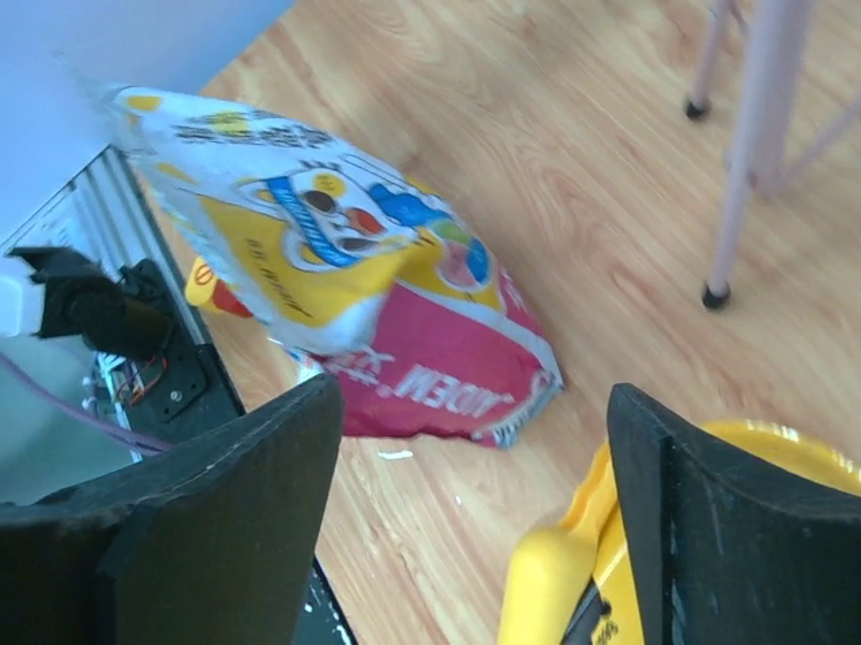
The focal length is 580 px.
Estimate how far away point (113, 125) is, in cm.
32.7
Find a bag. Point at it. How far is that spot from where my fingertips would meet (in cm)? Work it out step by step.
Where the fingertips would meet: at (472, 389), depth: about 14.9 cm
Bag: at (337, 247), depth: about 33.2 cm
Forward = object depth - fingertip depth = 33.2 - 14.9 = 18.3 cm
Right of the fingertips: about -8.6 cm
Down from the fingertips: about -5.9 cm
Total distance = sqrt(forward^2 + right^2 + down^2) = sqrt(18.3^2 + (-8.6)^2 + (-5.9)^2) = 21.1 cm
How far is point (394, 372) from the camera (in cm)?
33.2
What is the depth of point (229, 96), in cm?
71.2
